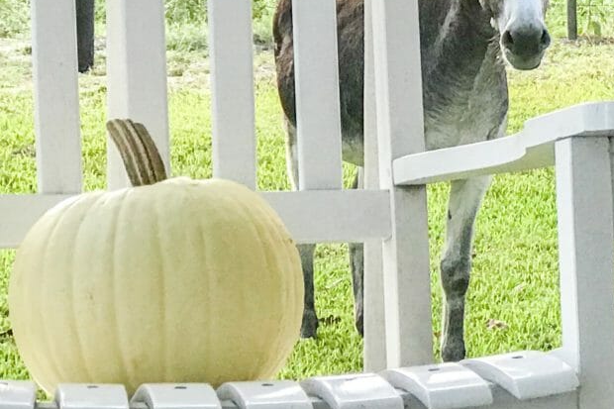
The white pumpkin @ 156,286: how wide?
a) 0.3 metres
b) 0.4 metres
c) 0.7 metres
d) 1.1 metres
a)
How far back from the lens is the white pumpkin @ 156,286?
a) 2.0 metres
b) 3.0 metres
a)
